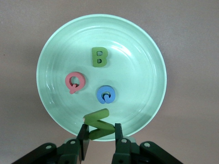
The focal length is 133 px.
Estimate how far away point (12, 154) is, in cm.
27.5
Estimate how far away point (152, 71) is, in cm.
20.6
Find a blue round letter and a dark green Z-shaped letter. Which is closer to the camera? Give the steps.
Blue round letter: at (105, 94), depth ≈ 22.2 cm
Dark green Z-shaped letter: at (99, 123), depth ≈ 15.1 cm
Depths: 15.1 < 22.2
Closer: dark green Z-shaped letter
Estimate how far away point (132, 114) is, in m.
0.23
